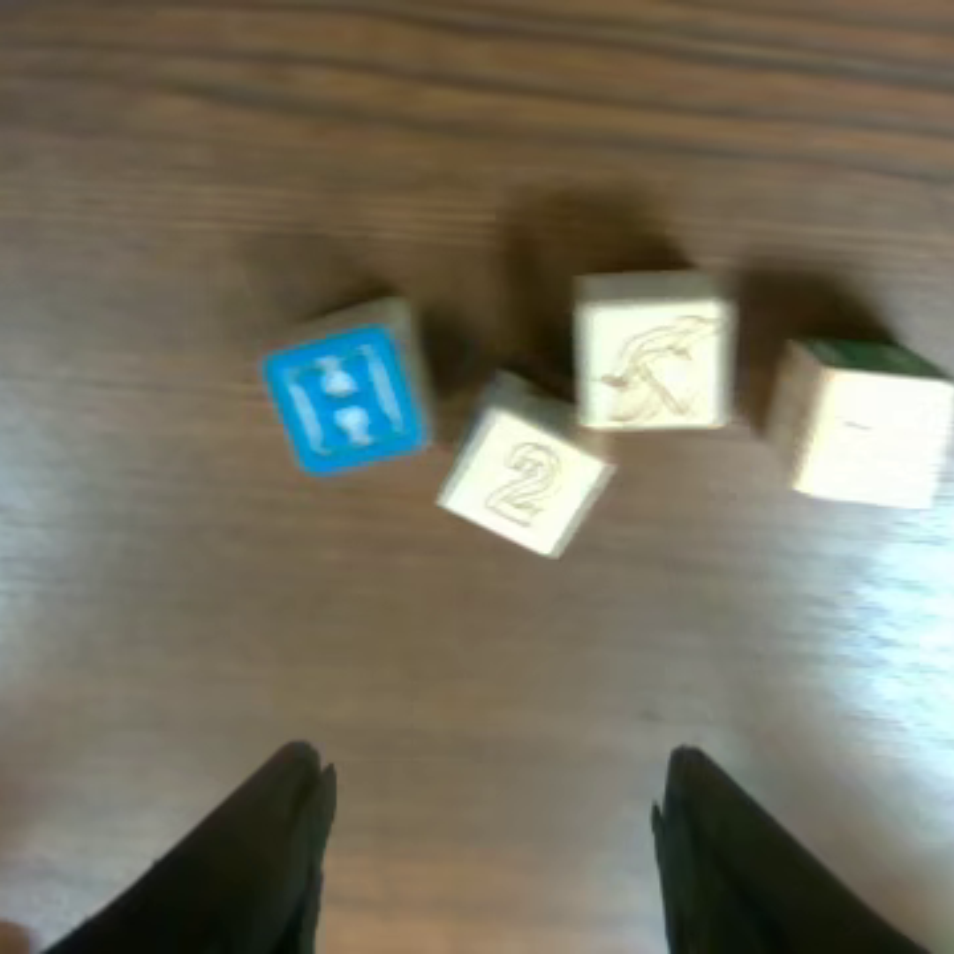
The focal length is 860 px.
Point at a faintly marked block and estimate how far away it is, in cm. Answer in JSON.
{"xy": [533, 467], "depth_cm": 21.0}
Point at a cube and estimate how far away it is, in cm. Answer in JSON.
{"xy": [345, 380], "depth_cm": 19.0}
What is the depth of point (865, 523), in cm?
23.5
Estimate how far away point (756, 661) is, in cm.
25.5
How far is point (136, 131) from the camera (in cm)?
20.5
